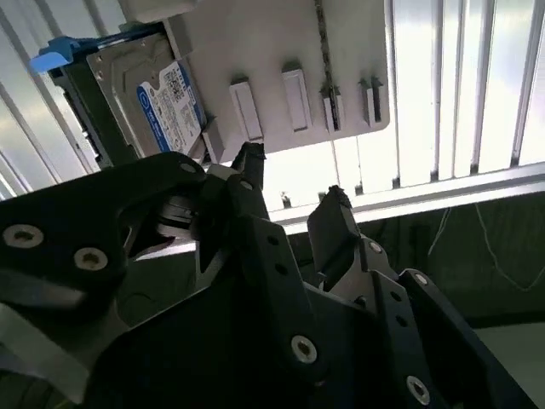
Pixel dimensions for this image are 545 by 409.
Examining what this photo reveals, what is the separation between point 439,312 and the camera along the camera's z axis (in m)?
0.101

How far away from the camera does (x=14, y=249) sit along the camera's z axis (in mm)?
58

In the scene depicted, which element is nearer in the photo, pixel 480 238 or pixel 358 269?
pixel 358 269

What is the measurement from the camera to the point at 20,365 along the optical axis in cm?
6.1

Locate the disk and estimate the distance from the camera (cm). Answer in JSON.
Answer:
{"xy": [146, 106], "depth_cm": 20.2}

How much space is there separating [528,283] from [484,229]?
1.380ft

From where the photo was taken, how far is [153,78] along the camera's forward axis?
0.217 m

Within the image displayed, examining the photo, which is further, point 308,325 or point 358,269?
point 358,269

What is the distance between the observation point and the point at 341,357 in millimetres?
72

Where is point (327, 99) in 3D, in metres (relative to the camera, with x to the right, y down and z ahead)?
(0.048, -0.088, 0.285)

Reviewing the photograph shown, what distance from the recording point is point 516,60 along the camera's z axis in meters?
0.292

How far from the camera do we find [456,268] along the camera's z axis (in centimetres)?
149.6

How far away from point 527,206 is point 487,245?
0.216m

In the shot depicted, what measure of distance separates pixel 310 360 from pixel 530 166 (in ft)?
1.284

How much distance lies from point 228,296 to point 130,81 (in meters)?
0.160

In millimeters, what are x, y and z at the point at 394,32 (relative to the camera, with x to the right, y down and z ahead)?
(105, -144, 284)

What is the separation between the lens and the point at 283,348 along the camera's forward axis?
6.1 cm

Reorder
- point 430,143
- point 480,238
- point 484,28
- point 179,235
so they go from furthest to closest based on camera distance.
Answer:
point 480,238
point 430,143
point 484,28
point 179,235
